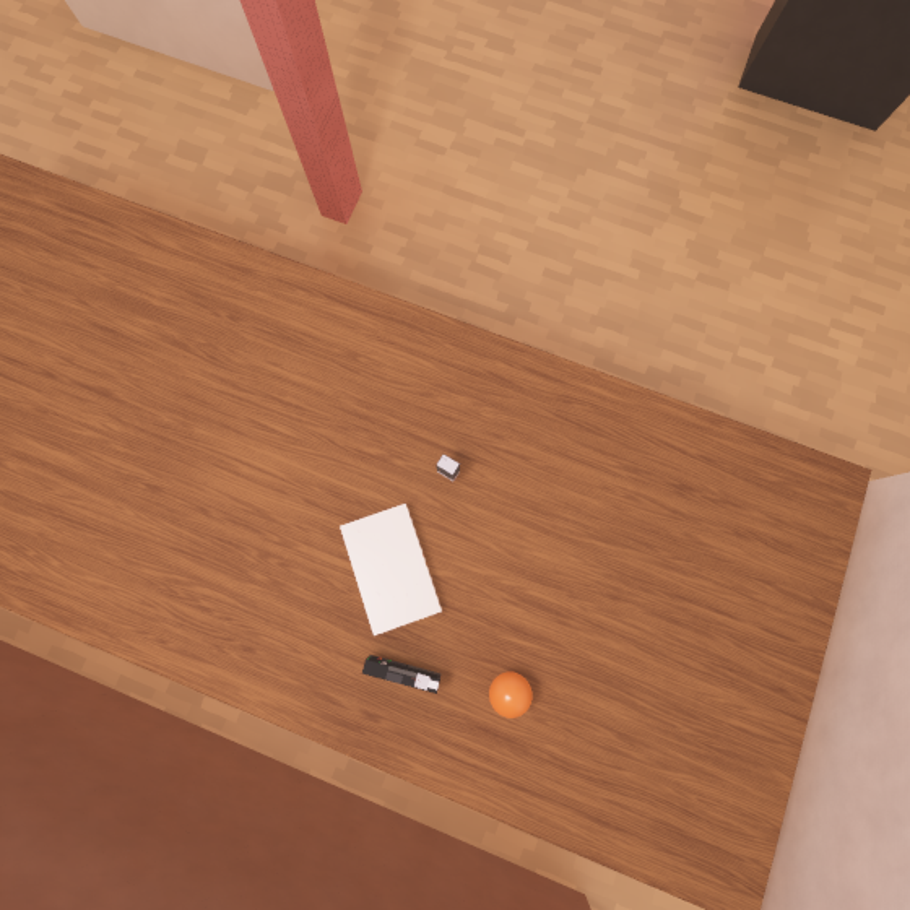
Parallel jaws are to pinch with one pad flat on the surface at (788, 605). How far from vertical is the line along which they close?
Roughly 0 degrees.
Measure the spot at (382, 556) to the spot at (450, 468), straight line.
Roughly 0.184 metres.
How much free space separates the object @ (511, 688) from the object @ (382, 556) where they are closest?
Roughly 0.132 metres.
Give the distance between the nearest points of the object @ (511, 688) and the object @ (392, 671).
Roughly 0.079 metres.
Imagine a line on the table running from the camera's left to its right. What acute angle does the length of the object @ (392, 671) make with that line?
Roughly 14 degrees.
